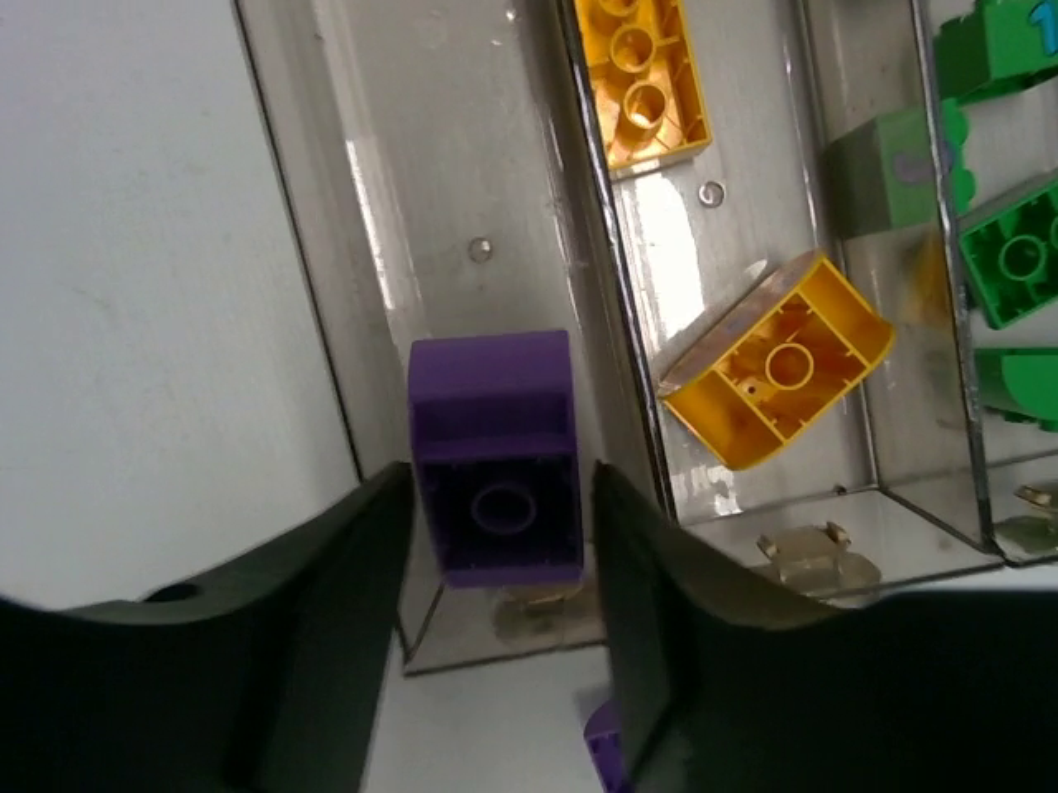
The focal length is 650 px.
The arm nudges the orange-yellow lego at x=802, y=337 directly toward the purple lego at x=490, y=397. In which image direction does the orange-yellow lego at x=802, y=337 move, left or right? left
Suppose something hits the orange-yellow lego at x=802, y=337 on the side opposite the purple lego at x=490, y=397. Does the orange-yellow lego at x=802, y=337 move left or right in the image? left
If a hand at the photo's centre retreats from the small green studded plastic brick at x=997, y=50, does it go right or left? left
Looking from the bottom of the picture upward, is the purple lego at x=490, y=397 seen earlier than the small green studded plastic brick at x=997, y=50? yes
